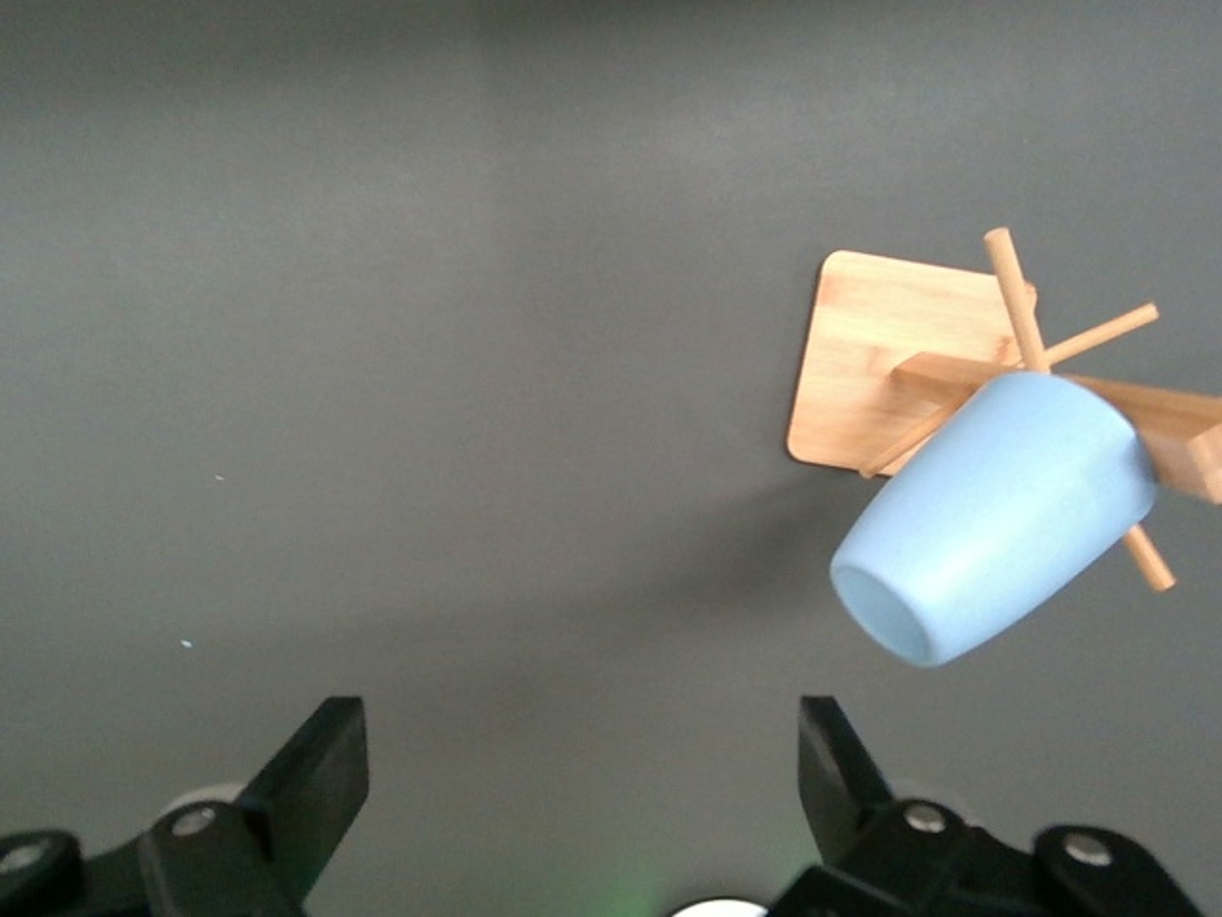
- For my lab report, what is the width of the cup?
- 0.071 metres
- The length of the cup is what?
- 0.122 metres
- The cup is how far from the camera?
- 0.264 metres
